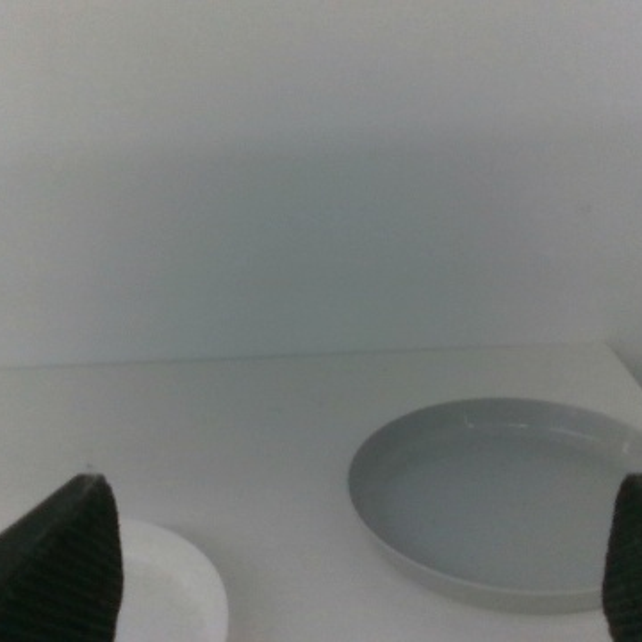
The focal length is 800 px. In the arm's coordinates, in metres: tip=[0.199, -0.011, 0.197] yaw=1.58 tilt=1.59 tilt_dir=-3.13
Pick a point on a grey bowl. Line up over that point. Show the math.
Grey bowl: pixel (525, 500)
Where the gripper would land: below the image
Offset right in the image: about 0.099 m
Offset up in the image: about 0.305 m
Image right, in the arm's axes = (cos(yaw), sin(yaw)) = (cos(1.58), sin(1.58)) = (-0.009, 1.000)
Image up, in the arm's axes = (-sin(yaw), cos(yaw)) = (-1.000, -0.009)
Move = offset right * image right + offset up * image up = 0.099 * (-0.009, 1.000) + 0.305 * (-1.000, -0.009) = (-0.306, 0.096) m
Target = tip + move = (0.199, -0.011) + (-0.306, 0.096) = (-0.107, 0.085) m
Length of the move = sqrt((-0.306)^2 + 0.096^2) = 0.321 m
Lined up before moving (within 0.02 m)? 0.321 >= 0.02, so no
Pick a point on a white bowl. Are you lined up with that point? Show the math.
White bowl: pixel (170, 589)
Where the gripper would land: below the image
Offset right in the image: about -0.092 m
Offset up in the image: about 0.232 m
Image right, in the arm's axes = (cos(yaw), sin(yaw)) = (cos(1.58), sin(1.58)) = (-0.009, 1.000)
Image up, in the arm's axes = (-sin(yaw), cos(yaw)) = (-1.000, -0.009)
Move = offset right * image right + offset up * image up = -0.092 * (-0.009, 1.000) + 0.232 * (-1.000, -0.009) = (-0.231, -0.094) m
Target = tip + move = (0.199, -0.011) + (-0.231, -0.094) = (-0.032, -0.105) m
Length of the move = sqrt((-0.231)^2 + (-0.094)^2) = 0.249 m
Lined up (within 0.02 m)? 0.249 >= 0.02, so no
